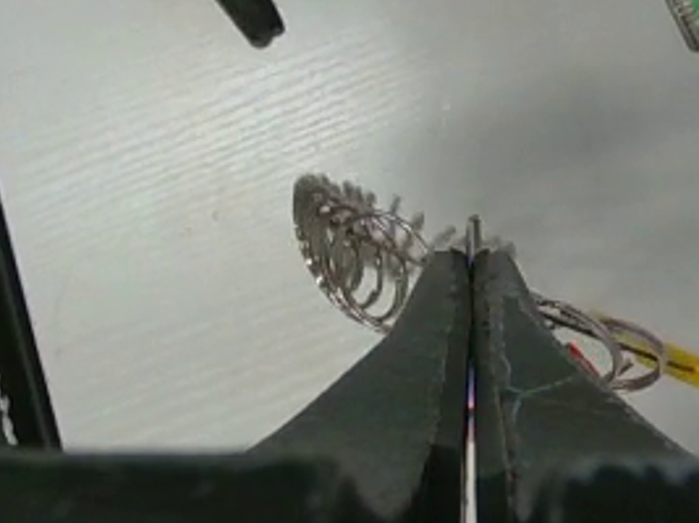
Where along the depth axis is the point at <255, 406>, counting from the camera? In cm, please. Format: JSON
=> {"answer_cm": 33.5}
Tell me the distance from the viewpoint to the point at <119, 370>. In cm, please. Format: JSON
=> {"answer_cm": 34.5}
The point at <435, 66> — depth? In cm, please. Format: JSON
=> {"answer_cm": 32.6}
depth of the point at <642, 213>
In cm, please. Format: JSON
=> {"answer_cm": 31.0}
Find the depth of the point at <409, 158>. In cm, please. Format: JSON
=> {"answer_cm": 32.7}
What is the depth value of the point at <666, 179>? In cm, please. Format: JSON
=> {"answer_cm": 30.9}
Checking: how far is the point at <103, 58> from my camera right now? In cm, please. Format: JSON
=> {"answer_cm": 35.2}
